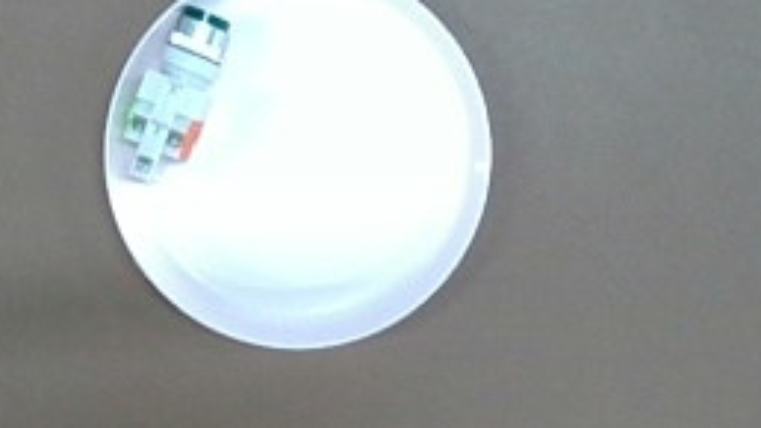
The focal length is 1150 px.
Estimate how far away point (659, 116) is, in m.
0.556
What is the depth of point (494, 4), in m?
0.551
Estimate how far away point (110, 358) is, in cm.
58.2
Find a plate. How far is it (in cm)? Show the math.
Location: (322, 208)
Edges: (104, 153), (491, 153)
Size in pixels = 491 - 104 = 387 px
Real size ≈ 18.6 cm
Distance from the camera = focal length × real size / size in pixels = 1150 × 18.6 / 387 = 55.3 cm
